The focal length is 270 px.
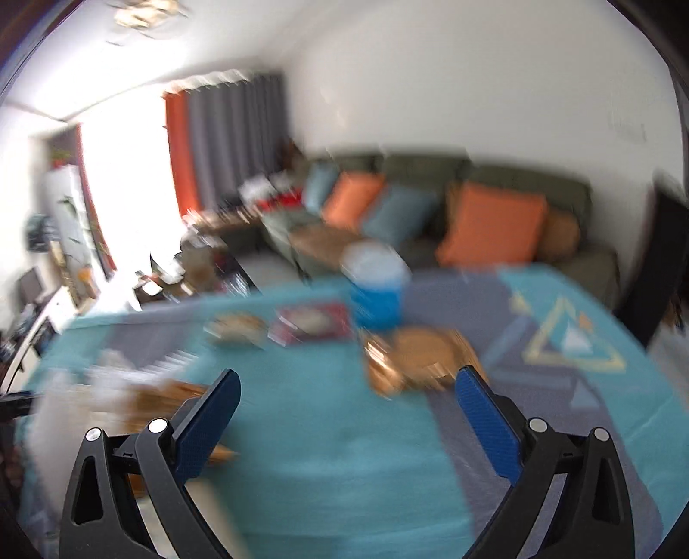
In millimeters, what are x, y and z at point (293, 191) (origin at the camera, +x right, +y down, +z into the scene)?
(-578, -1146, 2657)

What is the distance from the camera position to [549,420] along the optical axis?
0.486 feet

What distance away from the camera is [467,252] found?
1027 millimetres

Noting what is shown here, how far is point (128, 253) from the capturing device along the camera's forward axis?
2.75 meters

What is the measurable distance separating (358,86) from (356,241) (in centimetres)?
158.9

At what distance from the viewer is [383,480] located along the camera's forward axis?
0.14 metres

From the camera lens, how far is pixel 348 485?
136mm

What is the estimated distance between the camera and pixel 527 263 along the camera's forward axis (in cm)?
86.0

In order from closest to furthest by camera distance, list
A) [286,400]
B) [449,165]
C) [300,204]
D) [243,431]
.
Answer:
[243,431] → [286,400] → [449,165] → [300,204]

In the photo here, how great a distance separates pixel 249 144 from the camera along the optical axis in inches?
115.36

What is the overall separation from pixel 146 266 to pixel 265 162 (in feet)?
8.35

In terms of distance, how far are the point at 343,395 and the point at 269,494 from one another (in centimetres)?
9.9

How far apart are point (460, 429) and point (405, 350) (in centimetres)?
8.5

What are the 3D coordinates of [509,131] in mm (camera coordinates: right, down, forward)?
(856, -876, 995)

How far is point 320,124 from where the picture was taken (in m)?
2.49

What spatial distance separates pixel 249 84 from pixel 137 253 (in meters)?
2.78

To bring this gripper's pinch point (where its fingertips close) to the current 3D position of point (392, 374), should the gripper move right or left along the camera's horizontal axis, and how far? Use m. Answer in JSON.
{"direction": "right", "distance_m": 0.034}

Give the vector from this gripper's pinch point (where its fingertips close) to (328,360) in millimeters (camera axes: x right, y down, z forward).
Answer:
(-18, 21, 107)

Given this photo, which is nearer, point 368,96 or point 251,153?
point 368,96

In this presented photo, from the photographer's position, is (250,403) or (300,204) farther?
(300,204)

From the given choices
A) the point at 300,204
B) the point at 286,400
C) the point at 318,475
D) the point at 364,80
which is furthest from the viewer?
the point at 300,204

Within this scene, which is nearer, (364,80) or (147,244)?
(364,80)

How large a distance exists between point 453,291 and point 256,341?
24.0cm

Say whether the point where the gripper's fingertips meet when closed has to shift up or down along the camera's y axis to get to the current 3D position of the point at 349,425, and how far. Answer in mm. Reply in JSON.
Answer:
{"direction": "down", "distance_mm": 57}

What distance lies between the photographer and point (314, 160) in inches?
96.23

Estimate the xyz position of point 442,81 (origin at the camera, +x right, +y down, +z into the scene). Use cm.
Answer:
(59.7, -136.1, 117.2)

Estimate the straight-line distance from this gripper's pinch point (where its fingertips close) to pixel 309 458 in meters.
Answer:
0.08
